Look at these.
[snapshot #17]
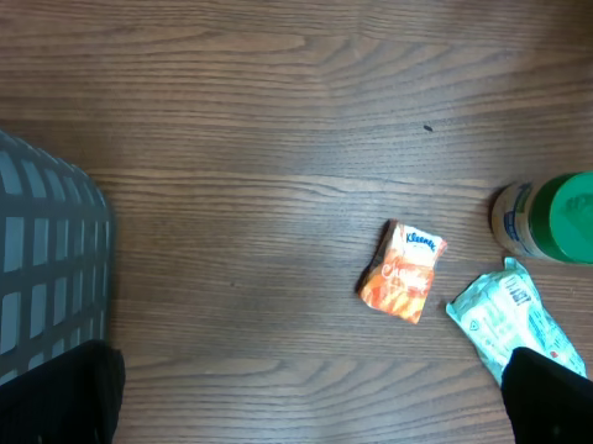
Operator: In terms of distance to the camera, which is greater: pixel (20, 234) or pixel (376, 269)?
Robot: pixel (376, 269)
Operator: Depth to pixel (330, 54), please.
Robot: 352 millimetres
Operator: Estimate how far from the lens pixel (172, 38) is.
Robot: 351 millimetres
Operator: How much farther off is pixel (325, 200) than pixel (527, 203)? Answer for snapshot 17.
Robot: 59 millimetres
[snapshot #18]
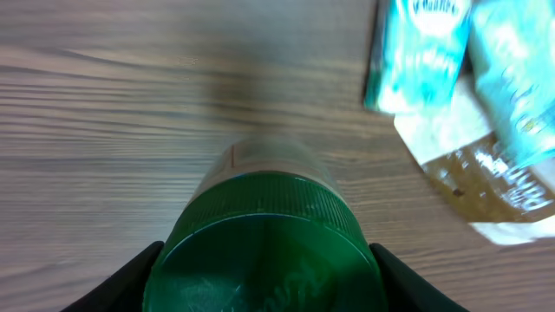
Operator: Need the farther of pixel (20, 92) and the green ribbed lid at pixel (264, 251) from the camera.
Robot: pixel (20, 92)
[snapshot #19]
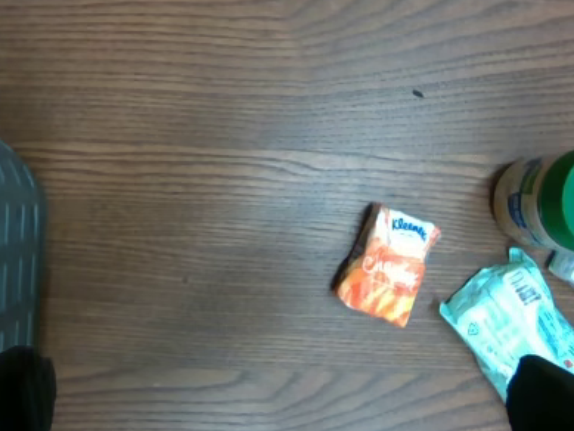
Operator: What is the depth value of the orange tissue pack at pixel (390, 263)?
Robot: 328 millimetres
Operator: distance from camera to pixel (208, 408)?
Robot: 356 millimetres
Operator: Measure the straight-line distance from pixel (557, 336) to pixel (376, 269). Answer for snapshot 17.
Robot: 164 millimetres
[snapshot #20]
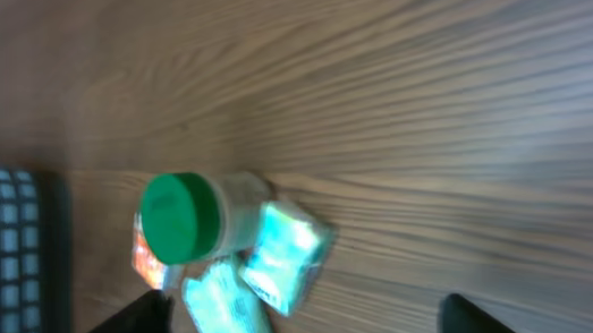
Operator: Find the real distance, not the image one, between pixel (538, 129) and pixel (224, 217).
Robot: 202 millimetres
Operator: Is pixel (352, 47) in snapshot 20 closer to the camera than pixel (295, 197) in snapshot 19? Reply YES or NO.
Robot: YES
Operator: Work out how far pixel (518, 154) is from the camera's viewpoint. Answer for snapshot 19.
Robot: 363 millimetres
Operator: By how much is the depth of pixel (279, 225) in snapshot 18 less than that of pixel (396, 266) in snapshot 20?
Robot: 183 millimetres
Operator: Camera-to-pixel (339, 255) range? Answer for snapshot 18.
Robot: 66 millimetres
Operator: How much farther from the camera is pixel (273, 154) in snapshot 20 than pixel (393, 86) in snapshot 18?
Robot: 129 millimetres
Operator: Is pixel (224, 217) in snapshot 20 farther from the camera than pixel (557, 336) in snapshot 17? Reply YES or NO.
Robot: NO
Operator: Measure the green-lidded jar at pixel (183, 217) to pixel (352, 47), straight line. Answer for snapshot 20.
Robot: 169 millimetres
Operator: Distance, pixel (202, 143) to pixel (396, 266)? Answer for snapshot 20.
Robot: 220 millimetres
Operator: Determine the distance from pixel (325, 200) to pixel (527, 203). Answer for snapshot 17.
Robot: 159 millimetres
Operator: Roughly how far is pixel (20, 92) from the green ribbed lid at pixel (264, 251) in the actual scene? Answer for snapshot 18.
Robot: 210 millimetres
